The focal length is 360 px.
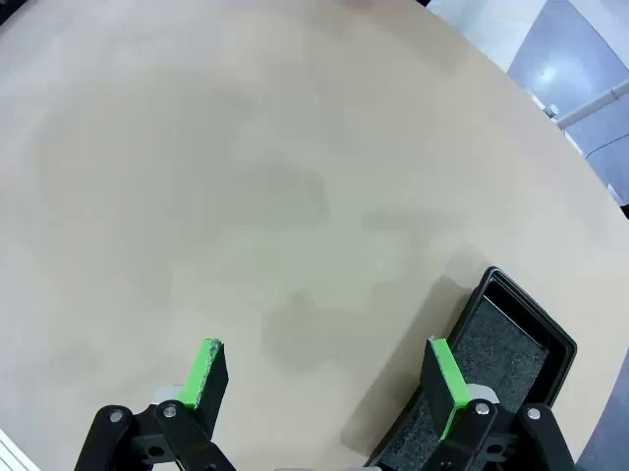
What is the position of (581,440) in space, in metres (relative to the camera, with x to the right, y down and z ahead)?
(0.307, 0.230, 0.278)

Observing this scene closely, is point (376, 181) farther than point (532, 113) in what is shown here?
No

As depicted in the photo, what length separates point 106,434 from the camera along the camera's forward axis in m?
0.071

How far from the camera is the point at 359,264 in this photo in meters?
0.264

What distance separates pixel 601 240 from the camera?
31.9 centimetres

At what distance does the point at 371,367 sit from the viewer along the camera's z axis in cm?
25.4

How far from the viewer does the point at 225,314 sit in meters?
0.242

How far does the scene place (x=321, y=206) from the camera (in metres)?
0.266

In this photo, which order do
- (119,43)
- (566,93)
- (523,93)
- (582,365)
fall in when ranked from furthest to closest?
(566,93), (523,93), (582,365), (119,43)

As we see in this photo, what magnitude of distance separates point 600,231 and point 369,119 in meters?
0.307

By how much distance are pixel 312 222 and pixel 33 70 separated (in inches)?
12.62

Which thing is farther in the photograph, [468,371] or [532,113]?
[532,113]

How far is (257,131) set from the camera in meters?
0.267

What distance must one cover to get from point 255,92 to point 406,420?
280mm

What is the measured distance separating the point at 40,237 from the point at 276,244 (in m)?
0.196

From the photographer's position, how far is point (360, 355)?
9.99 inches

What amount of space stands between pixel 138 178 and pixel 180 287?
91 mm

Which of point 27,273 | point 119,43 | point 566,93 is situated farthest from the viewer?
point 566,93

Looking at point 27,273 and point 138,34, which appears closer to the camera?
point 27,273

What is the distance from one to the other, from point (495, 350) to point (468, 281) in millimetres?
65

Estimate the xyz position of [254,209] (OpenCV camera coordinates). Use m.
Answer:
(-0.046, -0.025, 0.257)

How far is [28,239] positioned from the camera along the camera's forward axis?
22.1 centimetres

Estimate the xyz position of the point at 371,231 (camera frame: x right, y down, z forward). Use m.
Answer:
(0.042, -0.009, 0.270)
